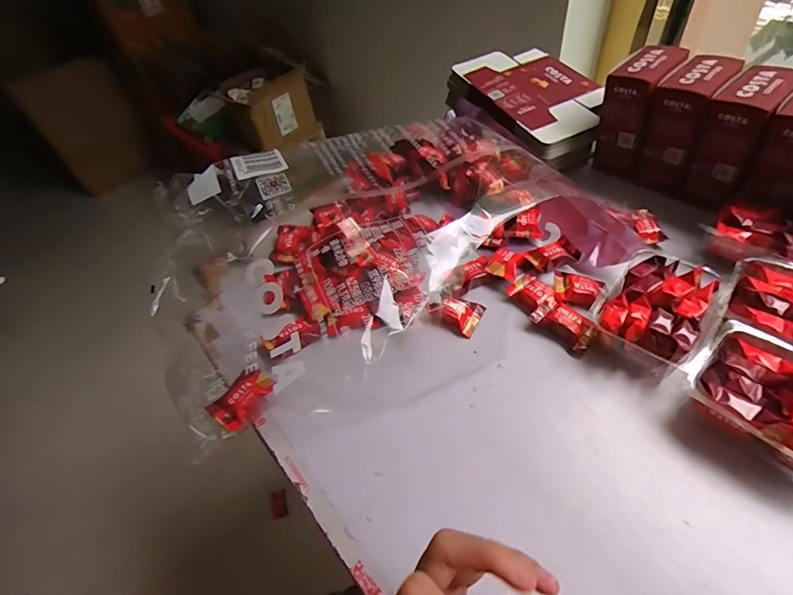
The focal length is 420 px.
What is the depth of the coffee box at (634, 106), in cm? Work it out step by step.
Opposite edges: (658, 45), (596, 169)
Physical span ~ 17.4 cm
Span in the image = sqrt((658 - 596)**2 + (169 - 45)**2) = 139 px
Depth = focal length * physical span / span in the image = 420 * 17.4 / 139 = 52.6 cm
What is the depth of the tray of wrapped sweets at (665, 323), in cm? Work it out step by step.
Opposite edges: (704, 266), (641, 369)
Physical span ~ 11.3 cm
Span in the image = sqrt((704 - 641)**2 + (369 - 266)**2) = 121 px
Depth = focal length * physical span / span in the image = 420 * 11.3 / 121 = 39.2 cm
